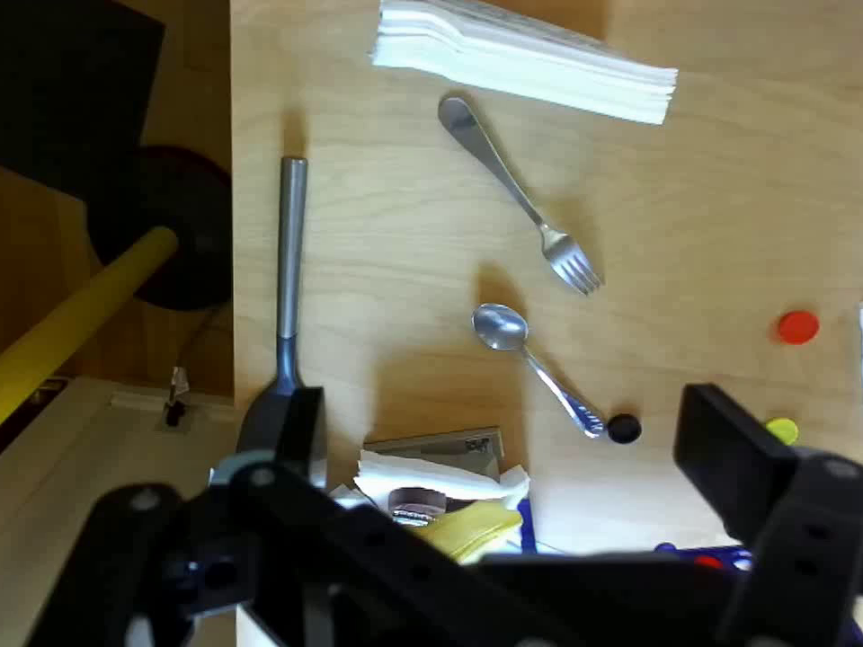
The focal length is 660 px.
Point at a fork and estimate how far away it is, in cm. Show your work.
Position in the image: (563, 252)
Opposite edges: (444, 98), (591, 291)
Size in pixels = √((591 − 444)² + (291 − 98)²) = 243 px
Actual size ≈ 21.0 cm
Distance from the camera = focal length × actual size ÷ size in pixels = 660 × 21.0 ÷ 243 = 57.0 cm
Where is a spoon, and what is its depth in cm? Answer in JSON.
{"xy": [499, 324], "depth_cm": 58.5}
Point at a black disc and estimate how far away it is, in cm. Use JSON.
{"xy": [167, 190], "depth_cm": 132.2}
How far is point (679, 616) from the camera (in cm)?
8.5
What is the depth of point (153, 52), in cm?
124.4
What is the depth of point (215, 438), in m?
1.466
